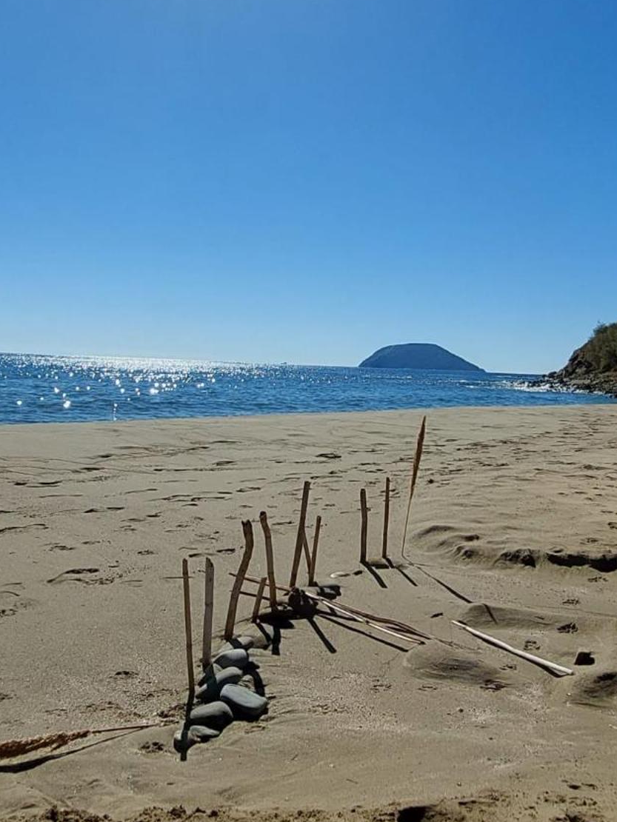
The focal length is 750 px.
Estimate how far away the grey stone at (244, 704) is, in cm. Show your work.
Endpoints: (220, 691), (266, 714)
Actual size ≈ 27.5 cm
Size in the image = √((266 - 220)² + (714 - 691)²) = 51 px
Depth = focal length × actual size / size in the image = 750 × 27.5 / 51 = 404.4 cm
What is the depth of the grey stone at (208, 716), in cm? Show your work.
Endpoints: (188, 716), (233, 716)
Actual size ≈ 23.0 cm
Size in the image = 233 - 188 = 45 px
Depth = focal length × actual size / size in the image = 750 × 23.0 / 45 = 383.3 cm
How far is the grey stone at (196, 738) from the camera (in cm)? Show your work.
Endpoints: (176, 751), (215, 729)
Actual size ≈ 22.3 cm
Size in the image = √((215 - 176)² + (751 - 729)²) = 45 px
Depth = focal length × actual size / size in the image = 750 × 22.3 / 45 = 371.7 cm
